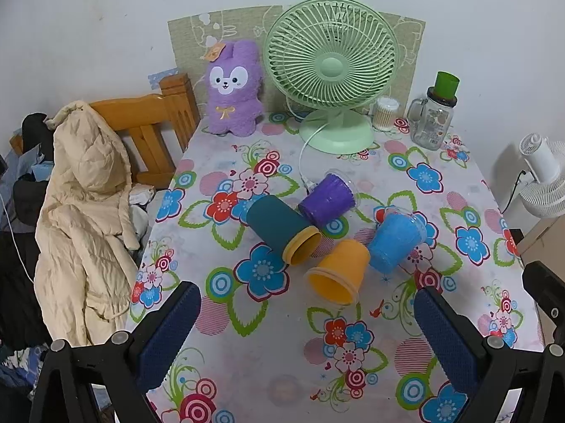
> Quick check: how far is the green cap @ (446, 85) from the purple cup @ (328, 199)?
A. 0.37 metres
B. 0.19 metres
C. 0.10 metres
A.
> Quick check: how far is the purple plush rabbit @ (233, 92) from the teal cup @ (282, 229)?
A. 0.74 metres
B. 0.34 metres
B.
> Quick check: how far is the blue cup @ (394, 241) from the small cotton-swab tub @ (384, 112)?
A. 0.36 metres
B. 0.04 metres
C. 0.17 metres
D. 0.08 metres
A.
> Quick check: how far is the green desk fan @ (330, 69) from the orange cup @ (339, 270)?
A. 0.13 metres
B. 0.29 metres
B.
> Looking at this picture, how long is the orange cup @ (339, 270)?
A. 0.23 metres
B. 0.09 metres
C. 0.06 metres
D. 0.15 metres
B.
